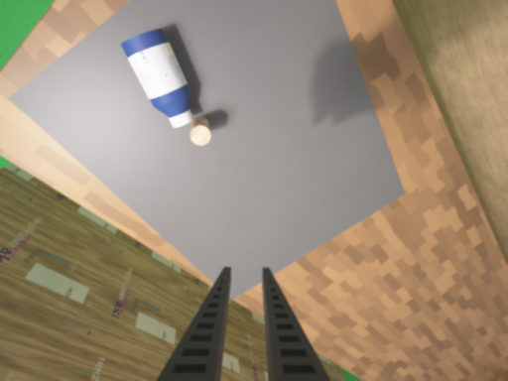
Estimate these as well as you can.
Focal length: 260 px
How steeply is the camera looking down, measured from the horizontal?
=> ~61°.
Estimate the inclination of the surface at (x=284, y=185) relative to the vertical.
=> ~90°.
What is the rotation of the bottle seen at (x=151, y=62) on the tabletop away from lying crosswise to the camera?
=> ~71°.
